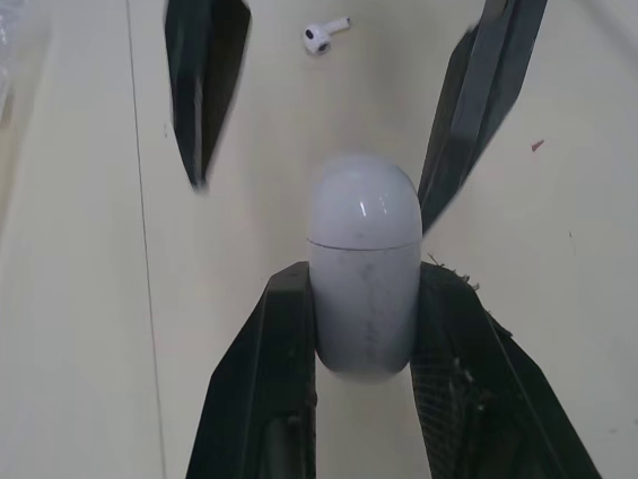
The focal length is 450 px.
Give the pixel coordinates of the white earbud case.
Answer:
(364,262)

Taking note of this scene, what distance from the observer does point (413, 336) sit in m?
0.080

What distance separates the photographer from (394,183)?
76 millimetres

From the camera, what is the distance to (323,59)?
0.272 metres

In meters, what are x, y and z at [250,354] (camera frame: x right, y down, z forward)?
(-0.010, 0.017, 0.066)

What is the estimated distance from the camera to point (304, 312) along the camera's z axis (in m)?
0.073

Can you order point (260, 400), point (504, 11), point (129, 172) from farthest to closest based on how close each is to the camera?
point (129, 172)
point (504, 11)
point (260, 400)

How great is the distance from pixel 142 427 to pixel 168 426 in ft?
0.057

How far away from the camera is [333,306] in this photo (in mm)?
77

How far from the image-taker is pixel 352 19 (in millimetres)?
273

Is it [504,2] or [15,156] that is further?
[15,156]

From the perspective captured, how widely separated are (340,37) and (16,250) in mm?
279

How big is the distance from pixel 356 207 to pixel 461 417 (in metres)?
0.036

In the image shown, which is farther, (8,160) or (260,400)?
(8,160)

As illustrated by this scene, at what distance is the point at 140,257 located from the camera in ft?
0.911

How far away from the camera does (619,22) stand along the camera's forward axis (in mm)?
216

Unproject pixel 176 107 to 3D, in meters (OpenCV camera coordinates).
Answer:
(-0.034, -0.031, 0.104)

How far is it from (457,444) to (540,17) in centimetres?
8.8
